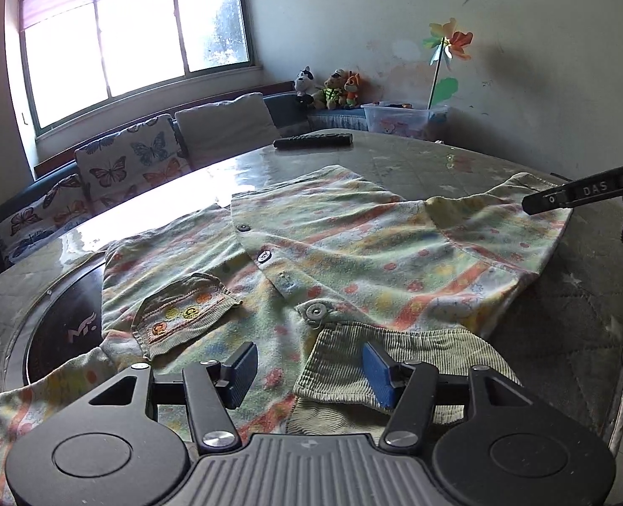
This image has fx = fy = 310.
**Question:** Please tell me whether pixel x=112, y=171 or pixel x=554, y=228 is farther from the camera. Tell me briefly.
**Answer:** Comparing how far pixel x=112, y=171 and pixel x=554, y=228 are from the camera, the farther is pixel x=112, y=171.

**Question:** Please tell me whether pixel x=519, y=160 or pixel x=265, y=56 is farther from the camera. Tell me briefly.
**Answer:** Comparing how far pixel x=519, y=160 and pixel x=265, y=56 are from the camera, the farther is pixel x=265, y=56.

**Question:** Please tell me whether pixel x=376, y=71 or pixel x=483, y=185 is farther from the camera. Tell me briefly.
**Answer:** Comparing how far pixel x=376, y=71 and pixel x=483, y=185 are from the camera, the farther is pixel x=376, y=71.

**Question:** depth from camera for pixel x=199, y=85
[m] Tell me briefly.
**Answer:** In this image, the depth of pixel x=199, y=85 is roughly 2.28 metres.

**Question:** Judging from the image, how far is pixel x=265, y=56 from pixel x=112, y=171, in m? Tell me briefly.
**Answer:** The actual distance between pixel x=265, y=56 and pixel x=112, y=171 is close to 1.83 metres.

**Question:** Work out how far pixel x=554, y=228 is from pixel x=376, y=71. [m] Tell me briefly.
**Answer:** The estimated distance from pixel x=376, y=71 to pixel x=554, y=228 is 1.86 metres.

